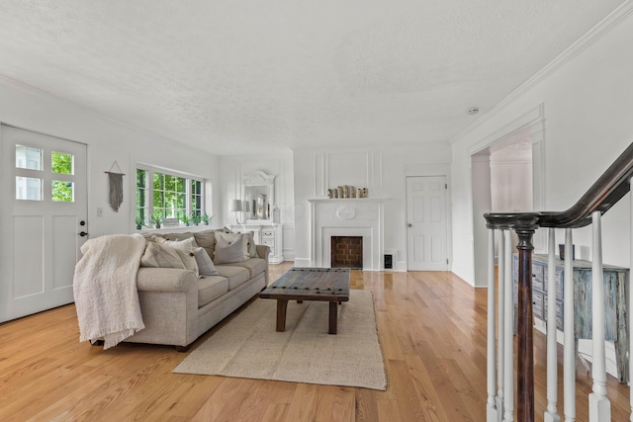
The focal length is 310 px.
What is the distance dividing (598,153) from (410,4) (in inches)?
68.1

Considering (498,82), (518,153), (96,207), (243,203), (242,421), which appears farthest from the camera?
(243,203)

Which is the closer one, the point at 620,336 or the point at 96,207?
the point at 620,336

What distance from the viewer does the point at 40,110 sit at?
328cm

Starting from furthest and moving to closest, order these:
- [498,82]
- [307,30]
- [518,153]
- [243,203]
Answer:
[243,203] > [518,153] > [498,82] > [307,30]

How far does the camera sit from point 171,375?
206cm

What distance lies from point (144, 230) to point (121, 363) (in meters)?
3.09

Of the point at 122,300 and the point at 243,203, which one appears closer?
the point at 122,300

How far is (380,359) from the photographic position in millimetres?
2234

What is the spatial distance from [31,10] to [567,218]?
120 inches

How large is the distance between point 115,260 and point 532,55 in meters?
3.78

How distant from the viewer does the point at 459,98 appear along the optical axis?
346 cm

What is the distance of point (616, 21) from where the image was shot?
80.4 inches

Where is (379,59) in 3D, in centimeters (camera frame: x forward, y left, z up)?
(261, -54, 129)

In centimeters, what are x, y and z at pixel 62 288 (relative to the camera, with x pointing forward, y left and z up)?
(356, 295, -90)

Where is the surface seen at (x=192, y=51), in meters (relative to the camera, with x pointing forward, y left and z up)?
(2.46, 1.00, 1.28)

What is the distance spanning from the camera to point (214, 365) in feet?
7.10

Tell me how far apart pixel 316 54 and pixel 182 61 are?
115cm

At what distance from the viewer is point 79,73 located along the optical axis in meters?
2.82

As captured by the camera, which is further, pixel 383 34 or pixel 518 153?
pixel 518 153

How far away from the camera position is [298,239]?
5961 mm

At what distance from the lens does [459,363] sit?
2.19 meters

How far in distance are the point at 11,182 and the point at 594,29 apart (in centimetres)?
522
